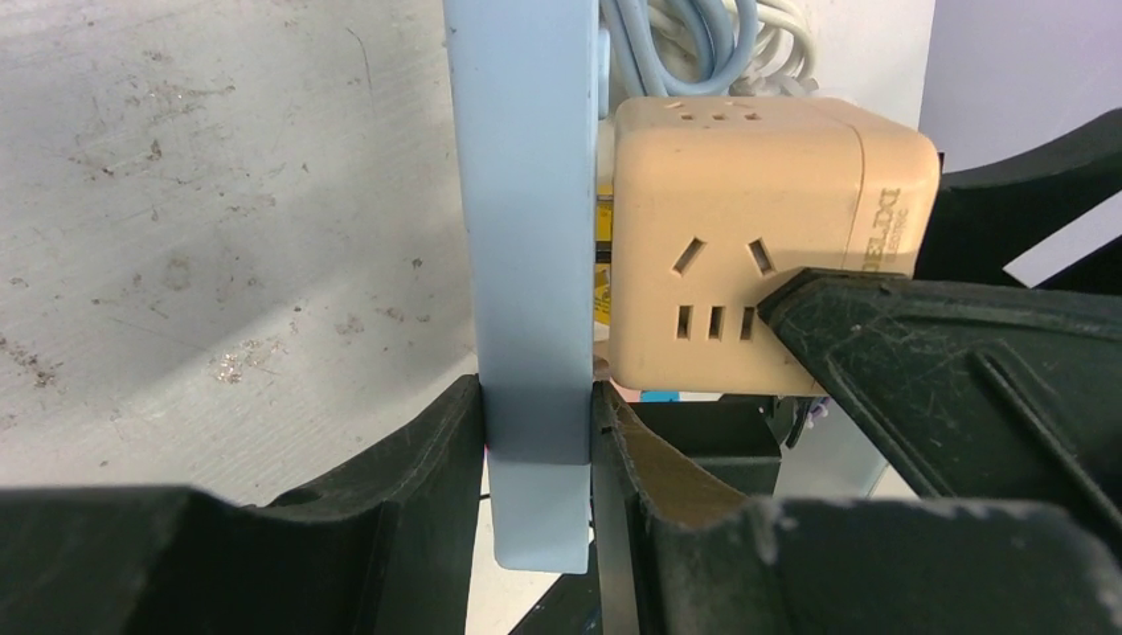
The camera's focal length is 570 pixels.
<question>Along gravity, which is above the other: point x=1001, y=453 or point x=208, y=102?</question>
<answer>point x=1001, y=453</answer>
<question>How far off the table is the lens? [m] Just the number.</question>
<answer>0.182</answer>
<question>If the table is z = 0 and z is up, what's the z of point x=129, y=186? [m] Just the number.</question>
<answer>0.000</answer>
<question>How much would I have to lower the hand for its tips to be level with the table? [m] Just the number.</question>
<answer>0.084</answer>
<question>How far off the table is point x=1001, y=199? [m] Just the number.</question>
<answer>0.155</answer>
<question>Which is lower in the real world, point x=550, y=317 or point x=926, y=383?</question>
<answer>point x=550, y=317</answer>
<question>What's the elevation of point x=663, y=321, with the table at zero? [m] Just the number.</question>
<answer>0.120</answer>
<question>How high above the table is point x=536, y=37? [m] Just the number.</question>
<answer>0.101</answer>
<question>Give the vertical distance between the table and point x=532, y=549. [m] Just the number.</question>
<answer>0.089</answer>
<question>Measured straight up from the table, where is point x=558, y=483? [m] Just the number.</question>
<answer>0.096</answer>
